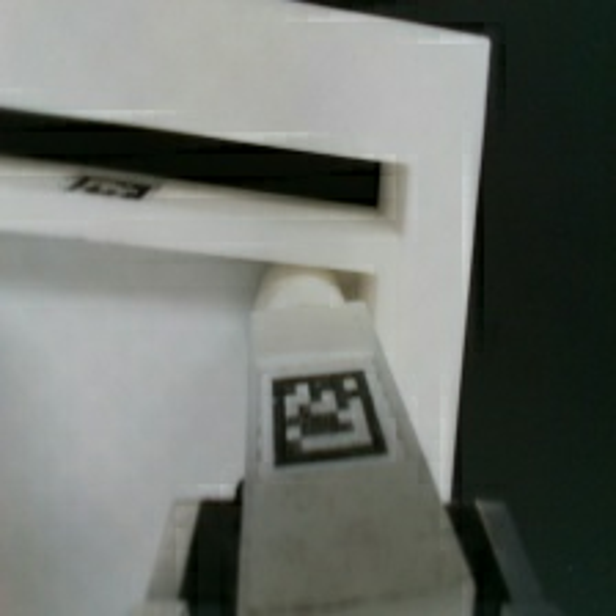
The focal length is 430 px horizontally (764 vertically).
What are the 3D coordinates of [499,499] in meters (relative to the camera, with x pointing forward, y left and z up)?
(0.168, -0.072, -0.042)

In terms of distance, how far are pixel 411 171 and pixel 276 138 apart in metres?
0.04

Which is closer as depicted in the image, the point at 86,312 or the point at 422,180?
the point at 422,180

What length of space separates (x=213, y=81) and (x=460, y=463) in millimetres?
117

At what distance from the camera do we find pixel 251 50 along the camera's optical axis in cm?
11.2

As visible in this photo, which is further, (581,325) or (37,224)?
(581,325)

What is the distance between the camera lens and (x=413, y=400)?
0.13 metres

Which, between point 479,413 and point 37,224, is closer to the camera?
point 37,224

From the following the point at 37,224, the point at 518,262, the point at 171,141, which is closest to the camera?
the point at 37,224

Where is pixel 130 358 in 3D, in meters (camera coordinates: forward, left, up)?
(0.146, 0.061, -0.010)

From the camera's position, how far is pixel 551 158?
15.2 cm

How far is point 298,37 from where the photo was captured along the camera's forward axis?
0.11 m

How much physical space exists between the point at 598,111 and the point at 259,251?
12.2 centimetres

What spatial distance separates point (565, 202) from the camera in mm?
154

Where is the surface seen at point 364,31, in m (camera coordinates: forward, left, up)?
(0.113, -0.014, 0.040)

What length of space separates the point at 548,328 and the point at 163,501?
144 mm

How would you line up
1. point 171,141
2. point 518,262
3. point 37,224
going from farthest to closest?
1. point 518,262
2. point 171,141
3. point 37,224

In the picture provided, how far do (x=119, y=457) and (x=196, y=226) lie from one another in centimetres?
6.4

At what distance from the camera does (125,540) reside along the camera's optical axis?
0.506ft

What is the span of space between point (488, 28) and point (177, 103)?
100mm

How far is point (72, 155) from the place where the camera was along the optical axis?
13.3 cm

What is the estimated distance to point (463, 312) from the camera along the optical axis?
12.6 centimetres

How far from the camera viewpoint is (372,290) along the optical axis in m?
0.12
